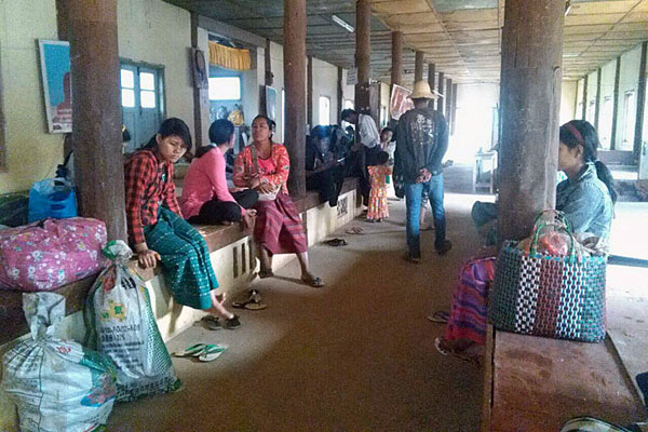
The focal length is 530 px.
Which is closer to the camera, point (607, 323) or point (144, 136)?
point (607, 323)

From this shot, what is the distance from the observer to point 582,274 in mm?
2057

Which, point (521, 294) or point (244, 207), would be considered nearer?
point (521, 294)

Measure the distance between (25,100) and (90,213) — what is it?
4290 millimetres

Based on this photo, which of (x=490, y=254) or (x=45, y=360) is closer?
(x=45, y=360)

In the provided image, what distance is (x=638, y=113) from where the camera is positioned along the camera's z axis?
11.5m

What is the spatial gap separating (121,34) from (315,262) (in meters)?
4.74

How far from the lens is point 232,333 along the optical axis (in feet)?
10.7

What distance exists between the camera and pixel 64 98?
6.48 meters

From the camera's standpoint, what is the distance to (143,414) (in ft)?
7.67

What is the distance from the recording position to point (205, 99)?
9484 millimetres

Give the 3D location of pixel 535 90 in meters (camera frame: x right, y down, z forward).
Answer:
(0.98, -0.59, 2.46)

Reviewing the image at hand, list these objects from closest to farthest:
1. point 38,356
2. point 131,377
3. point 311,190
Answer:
point 38,356 < point 131,377 < point 311,190

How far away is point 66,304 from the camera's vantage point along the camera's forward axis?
2291 mm

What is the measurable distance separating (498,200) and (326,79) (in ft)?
45.8

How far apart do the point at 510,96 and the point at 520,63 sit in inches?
6.2

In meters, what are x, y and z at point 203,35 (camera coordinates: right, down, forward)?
(-2.16, -3.25, 9.48)

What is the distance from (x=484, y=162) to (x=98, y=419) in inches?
413

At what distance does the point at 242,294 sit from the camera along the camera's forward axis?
402 centimetres

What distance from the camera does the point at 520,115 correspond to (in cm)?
250

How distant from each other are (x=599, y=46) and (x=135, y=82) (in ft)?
34.7

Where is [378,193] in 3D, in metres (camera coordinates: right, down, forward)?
(0.74, -0.30, 7.14)

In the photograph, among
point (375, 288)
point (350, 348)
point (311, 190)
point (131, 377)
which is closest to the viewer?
point (131, 377)
